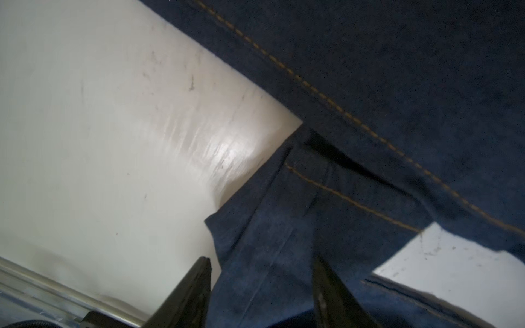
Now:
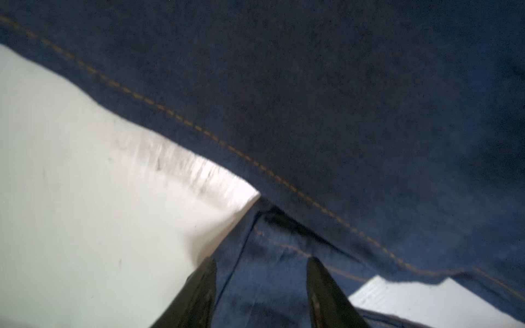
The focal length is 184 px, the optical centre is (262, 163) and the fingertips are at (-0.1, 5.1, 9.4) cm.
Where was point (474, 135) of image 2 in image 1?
out of view
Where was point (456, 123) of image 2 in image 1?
out of view
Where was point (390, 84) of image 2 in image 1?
out of view
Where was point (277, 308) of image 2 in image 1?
[300, 274]
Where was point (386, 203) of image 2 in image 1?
[458, 119]
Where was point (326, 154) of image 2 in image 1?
[385, 60]
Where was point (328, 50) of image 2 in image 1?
out of view
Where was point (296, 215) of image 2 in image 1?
[339, 143]
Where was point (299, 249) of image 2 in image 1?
[336, 191]
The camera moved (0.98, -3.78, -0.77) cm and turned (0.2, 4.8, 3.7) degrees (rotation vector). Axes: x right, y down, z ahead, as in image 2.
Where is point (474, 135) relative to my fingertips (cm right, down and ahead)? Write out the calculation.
Same point in image 1: out of view, so can't triangulate
Depth ≈ 7.6 cm
Right of the camera = (x - centre x) · depth / focal length = (474 - 262) · 7.6 / 184 = 8.8 cm
Down from the camera = (y - centre y) · depth / focal length = (135 - 163) · 7.6 / 184 = -1.2 cm
Offset = (right, down, depth) - fingertips = (8.8, -1.2, 7.6) - (-0.1, 5.1, 9.4) = (8.9, -6.3, -1.8) cm
Between the fingers? no
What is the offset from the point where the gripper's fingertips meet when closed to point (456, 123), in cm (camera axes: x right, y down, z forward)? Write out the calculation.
Same point in image 1: out of view, so can't triangulate
Depth ≈ 7.6 cm
Right of the camera = (x - centre x) · depth / focal length = (456 - 262) · 7.6 / 184 = 8.0 cm
Down from the camera = (y - centre y) · depth / focal length = (123 - 163) · 7.6 / 184 = -1.7 cm
Offset = (right, down, depth) - fingertips = (8.0, -1.7, 7.6) - (-0.1, 5.1, 9.4) = (8.1, -6.8, -1.8) cm
Between the fingers? no
